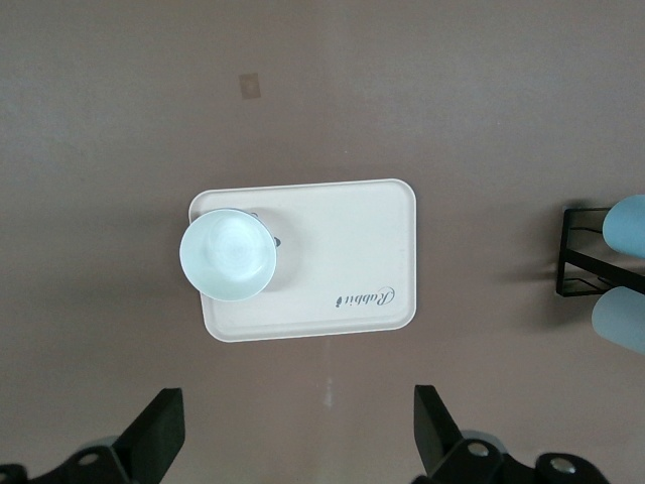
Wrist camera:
1. In the robot's wrist image, does the tool tip move up or down to aim at the light blue cup at column 227, row 249?
up
2. Approach-axis distance from fingertips to the light blue cup at column 227, row 249, please.
0.362 m
3. How much lateral travel brings the tool tip in line with the light blue cup at column 227, row 249?
left: 0.122 m
